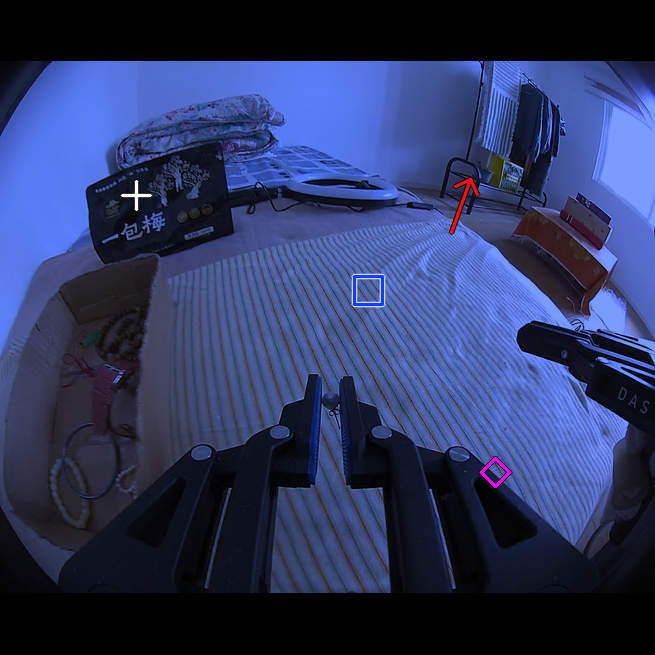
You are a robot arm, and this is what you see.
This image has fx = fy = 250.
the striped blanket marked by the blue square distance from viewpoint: 28 centimeters
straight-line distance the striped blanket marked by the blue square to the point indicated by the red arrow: 192 centimeters
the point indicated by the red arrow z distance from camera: 149 centimeters
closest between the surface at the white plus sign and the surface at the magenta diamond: the surface at the magenta diamond
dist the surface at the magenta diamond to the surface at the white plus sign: 53 centimeters
